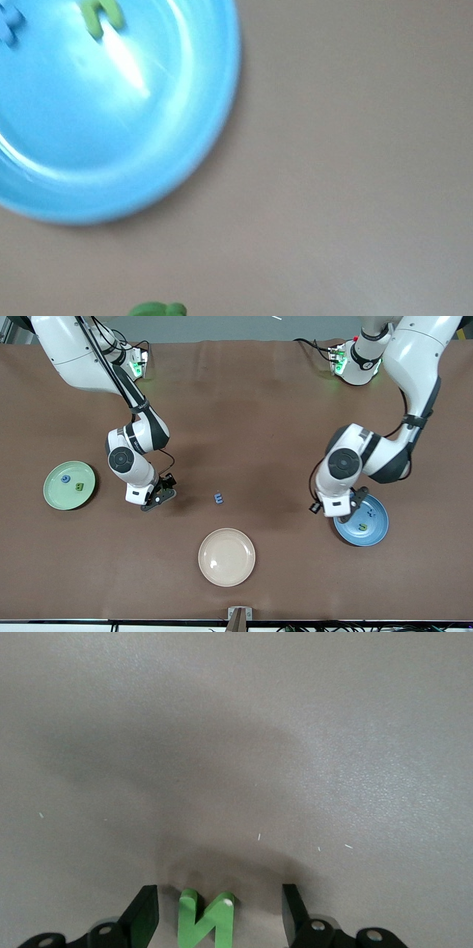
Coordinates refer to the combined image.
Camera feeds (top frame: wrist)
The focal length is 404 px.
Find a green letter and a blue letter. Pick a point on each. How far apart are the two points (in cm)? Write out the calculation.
Green letter: pixel (110, 7), depth ≈ 24.7 cm
Blue letter: pixel (1, 21), depth ≈ 25.5 cm
Gap across the image ≈ 7.1 cm
Depth gap = 25.5 - 24.7 = 0.8 cm
Straight-line distance = √(gap across the image² + depth gap²) = √(7.1² + 0.8²) = 7.1 cm
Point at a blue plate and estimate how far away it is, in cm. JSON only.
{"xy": [72, 117], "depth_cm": 25.9}
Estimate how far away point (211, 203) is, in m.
0.258
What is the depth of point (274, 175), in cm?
25.2
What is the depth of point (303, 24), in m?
0.244
